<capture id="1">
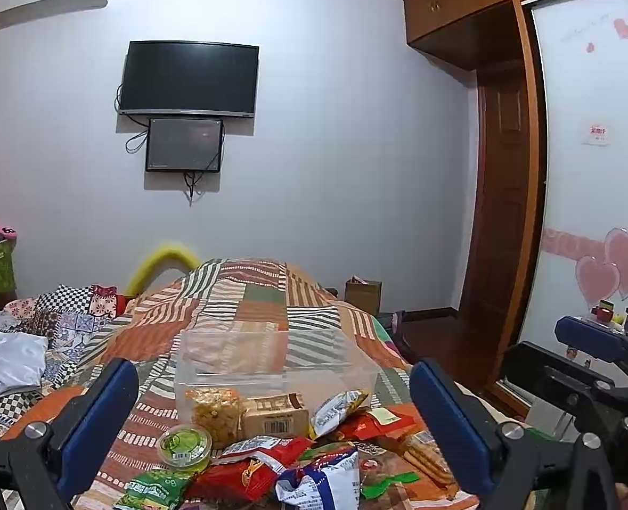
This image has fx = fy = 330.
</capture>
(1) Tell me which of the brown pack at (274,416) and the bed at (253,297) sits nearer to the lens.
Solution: brown pack
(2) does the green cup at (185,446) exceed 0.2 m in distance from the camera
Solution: yes
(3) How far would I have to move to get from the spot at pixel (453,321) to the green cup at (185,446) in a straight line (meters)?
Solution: 2.528
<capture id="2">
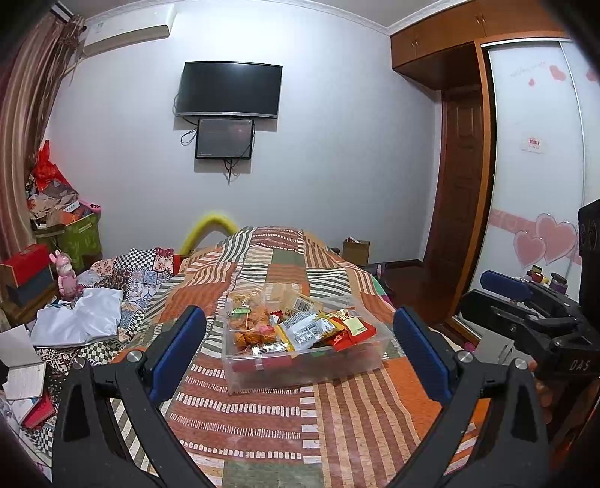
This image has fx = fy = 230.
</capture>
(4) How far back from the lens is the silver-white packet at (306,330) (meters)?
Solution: 0.314
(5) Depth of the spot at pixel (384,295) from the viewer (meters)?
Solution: 0.705
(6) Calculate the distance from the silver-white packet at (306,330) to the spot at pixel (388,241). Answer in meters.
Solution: 2.087
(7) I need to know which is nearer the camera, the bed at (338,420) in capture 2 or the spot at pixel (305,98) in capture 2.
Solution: bed at (338,420) in capture 2
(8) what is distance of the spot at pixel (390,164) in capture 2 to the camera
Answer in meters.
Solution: 1.929
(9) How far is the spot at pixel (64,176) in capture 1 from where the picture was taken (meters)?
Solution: 1.358
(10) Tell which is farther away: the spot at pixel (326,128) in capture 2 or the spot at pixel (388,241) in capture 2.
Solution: spot at pixel (388,241) in capture 2
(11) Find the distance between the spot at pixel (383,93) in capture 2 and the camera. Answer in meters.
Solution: 1.682
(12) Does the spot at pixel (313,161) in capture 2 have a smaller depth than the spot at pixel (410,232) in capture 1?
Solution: yes
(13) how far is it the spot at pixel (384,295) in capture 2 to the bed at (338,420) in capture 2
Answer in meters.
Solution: 0.530
